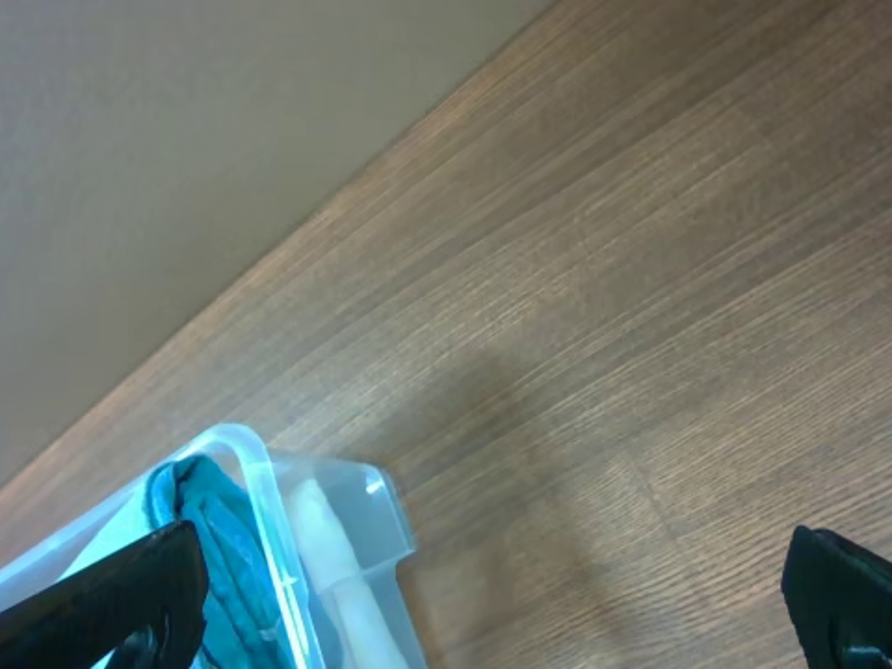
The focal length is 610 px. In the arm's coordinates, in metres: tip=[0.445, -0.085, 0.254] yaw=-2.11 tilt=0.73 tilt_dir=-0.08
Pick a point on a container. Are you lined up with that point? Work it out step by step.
Container: at (274, 472)
Going straight down, the gripper lands at: (686, 489)
Offset right in the image ≈ -0.186 m
Offset up in the image ≈ 0.007 m
Image right, in the arm's axes = (cos(yaw), sin(yaw)) = (cos(-2.11), sin(-2.11)) = (-0.513, -0.858)
Image up, in the arm's axes = (-sin(yaw), cos(yaw)) = (0.858, -0.513)
Move = offset right × image right + offset up × image up = -0.186 × (-0.513, -0.858) + 0.007 × (0.858, -0.513) = (0.101, 0.156) m
Target = tip + move = (0.445, -0.085) + (0.101, 0.156) = (0.546, 0.071) m
Distance to move = √(0.101² + 0.156²) = 0.186 m
Lined up (within 0.02 m)? 0.186 ≥ 0.02, so no
